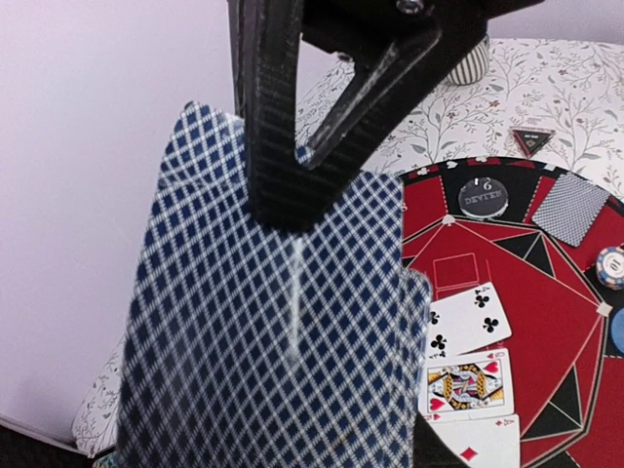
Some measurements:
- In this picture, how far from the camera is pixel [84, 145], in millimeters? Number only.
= 433
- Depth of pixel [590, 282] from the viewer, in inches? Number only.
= 9.4
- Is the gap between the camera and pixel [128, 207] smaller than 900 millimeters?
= yes
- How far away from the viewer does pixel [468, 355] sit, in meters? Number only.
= 0.265
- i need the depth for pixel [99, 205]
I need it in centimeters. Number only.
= 47.1
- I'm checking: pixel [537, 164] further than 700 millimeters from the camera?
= no
